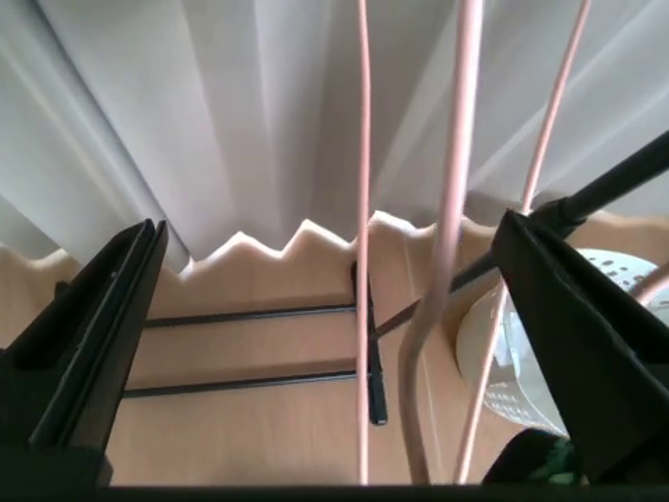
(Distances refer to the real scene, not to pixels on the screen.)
range the point at <668, 212> to the point at <240, 122>: 127.6 cm
distance camera to the point at <548, 191>: 108.9 cm
the point at <147, 357> depth: 109.1 cm
the point at <147, 357> ↔ the point at <435, 409> distance: 72.3 cm
